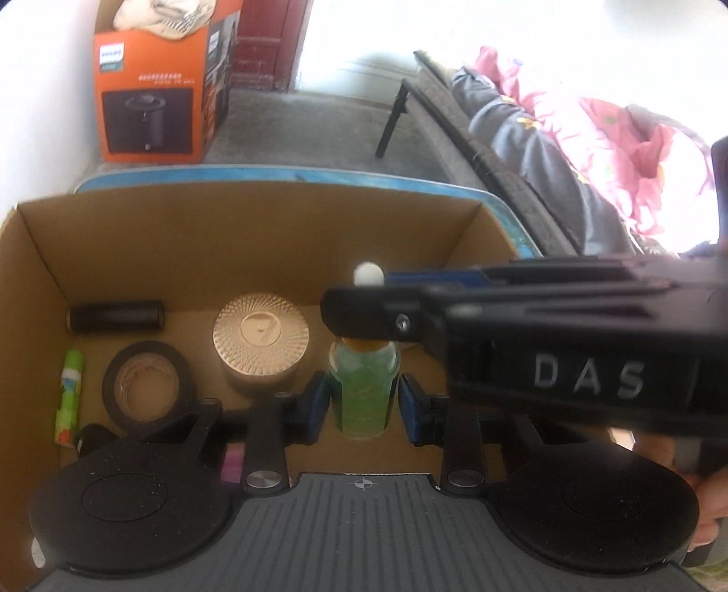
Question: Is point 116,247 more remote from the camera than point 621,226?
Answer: no

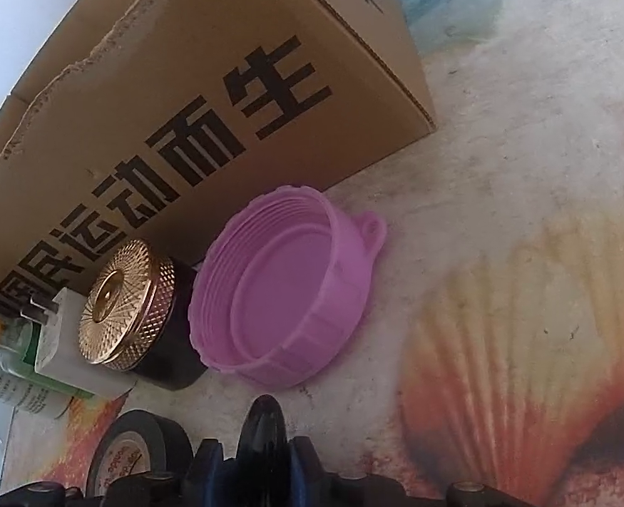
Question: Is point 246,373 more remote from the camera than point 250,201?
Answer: no

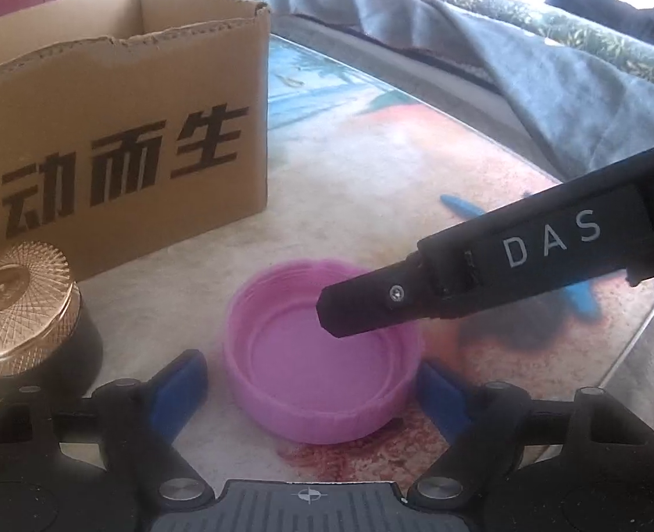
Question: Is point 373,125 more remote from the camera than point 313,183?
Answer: yes

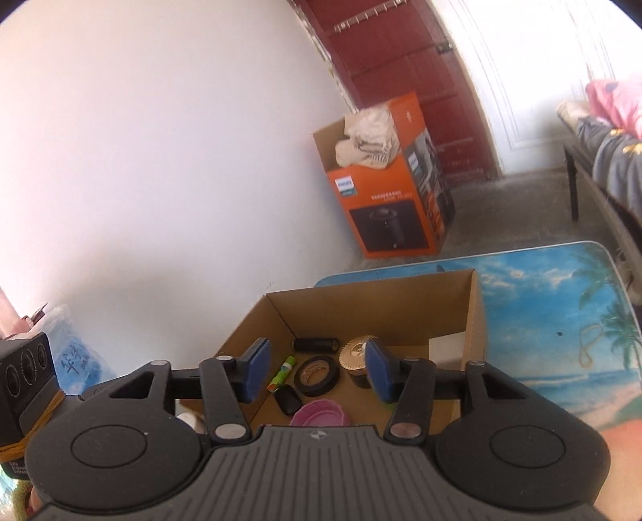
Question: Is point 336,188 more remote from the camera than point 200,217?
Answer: yes

